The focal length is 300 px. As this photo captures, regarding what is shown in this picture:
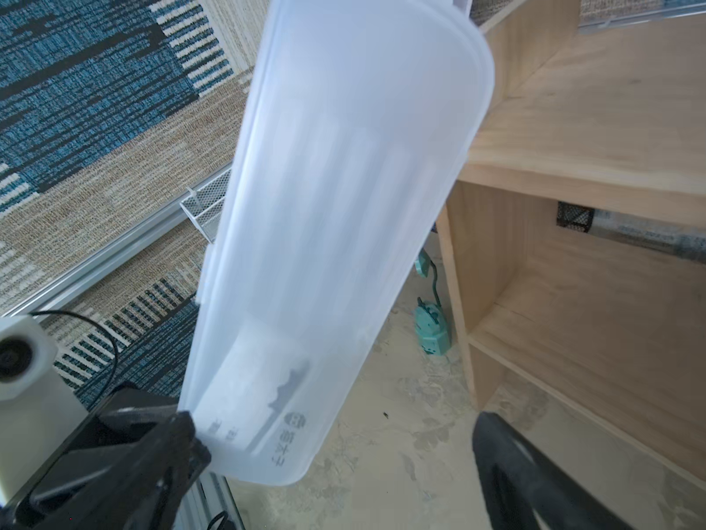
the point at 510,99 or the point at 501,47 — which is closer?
the point at 501,47

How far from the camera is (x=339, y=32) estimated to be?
0.084m

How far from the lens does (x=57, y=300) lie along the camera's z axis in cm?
39.6

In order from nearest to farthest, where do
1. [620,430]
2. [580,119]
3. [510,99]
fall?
1. [580,119]
2. [510,99]
3. [620,430]

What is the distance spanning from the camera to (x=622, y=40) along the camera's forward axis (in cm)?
24.5

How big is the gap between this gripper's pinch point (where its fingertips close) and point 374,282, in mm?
52

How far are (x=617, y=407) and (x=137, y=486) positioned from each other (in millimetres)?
353

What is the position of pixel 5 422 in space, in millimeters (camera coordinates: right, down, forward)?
(-171, 72, 135)

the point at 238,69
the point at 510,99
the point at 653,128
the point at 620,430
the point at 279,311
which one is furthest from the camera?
the point at 238,69

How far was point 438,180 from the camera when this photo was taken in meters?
0.108

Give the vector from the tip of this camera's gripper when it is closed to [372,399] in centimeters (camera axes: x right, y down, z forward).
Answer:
(4.0, 18.5, 47.0)

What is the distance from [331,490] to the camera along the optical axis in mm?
488

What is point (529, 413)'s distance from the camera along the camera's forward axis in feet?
1.569

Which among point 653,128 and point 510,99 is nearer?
point 653,128

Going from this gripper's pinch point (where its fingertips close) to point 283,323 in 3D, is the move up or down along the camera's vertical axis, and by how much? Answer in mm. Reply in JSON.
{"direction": "up", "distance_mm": 27}

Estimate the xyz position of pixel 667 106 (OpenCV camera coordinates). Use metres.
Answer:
(0.176, -0.083, 0.180)

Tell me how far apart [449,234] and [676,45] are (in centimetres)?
18.5

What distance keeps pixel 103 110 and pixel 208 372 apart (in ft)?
1.472

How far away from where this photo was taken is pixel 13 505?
134 millimetres

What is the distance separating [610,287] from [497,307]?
0.113 metres

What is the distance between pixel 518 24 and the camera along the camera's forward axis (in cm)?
22.2

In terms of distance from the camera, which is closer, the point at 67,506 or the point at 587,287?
the point at 67,506

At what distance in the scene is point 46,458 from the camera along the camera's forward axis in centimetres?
15.3

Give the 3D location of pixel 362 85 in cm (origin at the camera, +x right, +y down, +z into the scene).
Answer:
(0.3, -5.1, 9.1)

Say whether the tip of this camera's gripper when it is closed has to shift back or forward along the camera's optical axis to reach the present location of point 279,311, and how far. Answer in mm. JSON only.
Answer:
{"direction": "forward", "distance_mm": 25}

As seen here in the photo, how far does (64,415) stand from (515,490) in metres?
0.230

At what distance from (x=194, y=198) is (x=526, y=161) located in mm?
458
